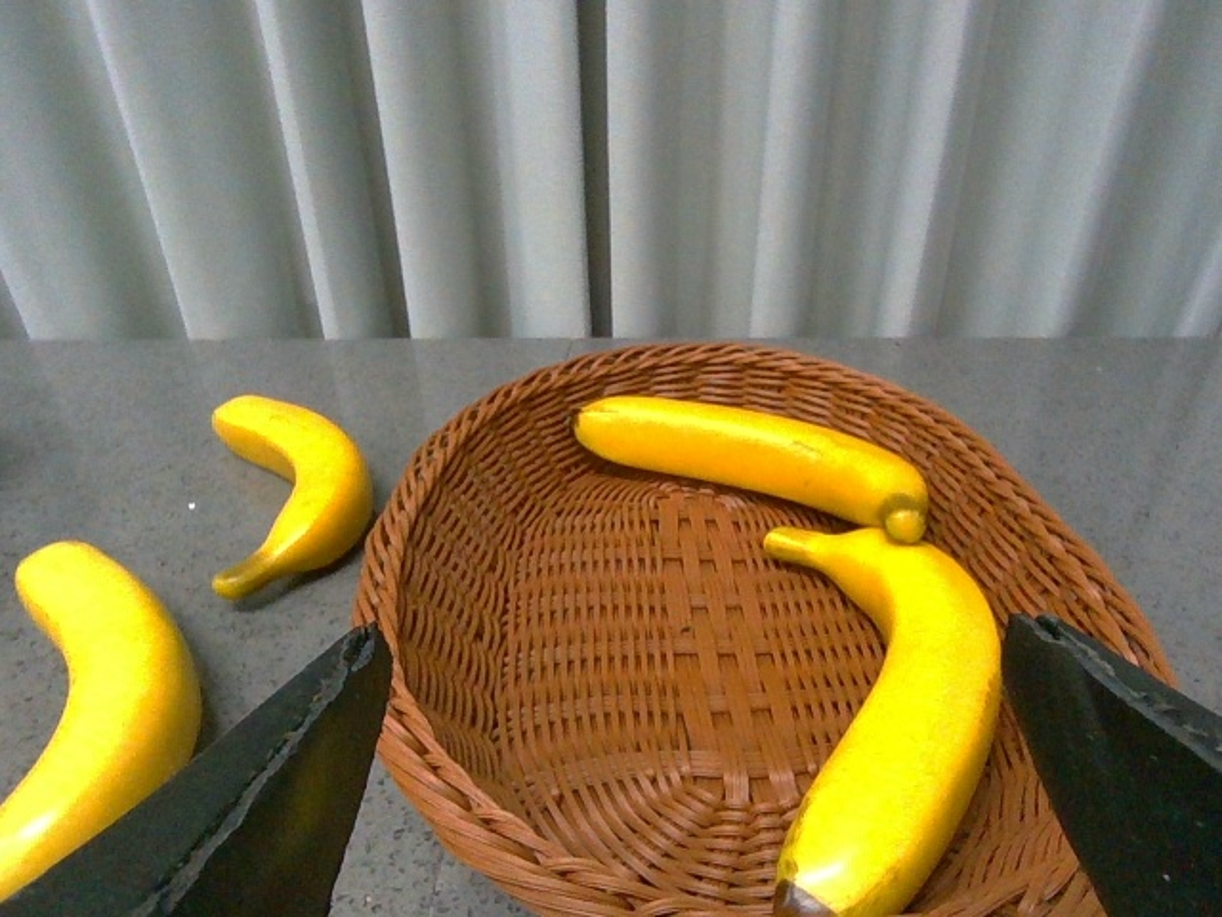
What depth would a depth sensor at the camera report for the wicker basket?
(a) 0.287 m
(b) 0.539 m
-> (a) 0.287 m
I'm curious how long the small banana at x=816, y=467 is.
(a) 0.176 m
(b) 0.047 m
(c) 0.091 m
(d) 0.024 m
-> (a) 0.176 m
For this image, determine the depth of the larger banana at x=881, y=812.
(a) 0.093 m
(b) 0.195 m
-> (b) 0.195 m
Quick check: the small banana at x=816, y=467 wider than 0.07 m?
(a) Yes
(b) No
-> (b) No
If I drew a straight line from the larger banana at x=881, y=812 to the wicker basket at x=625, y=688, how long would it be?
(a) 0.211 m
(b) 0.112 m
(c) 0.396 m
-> (b) 0.112 m
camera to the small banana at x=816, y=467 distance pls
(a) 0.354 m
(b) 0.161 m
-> (a) 0.354 m
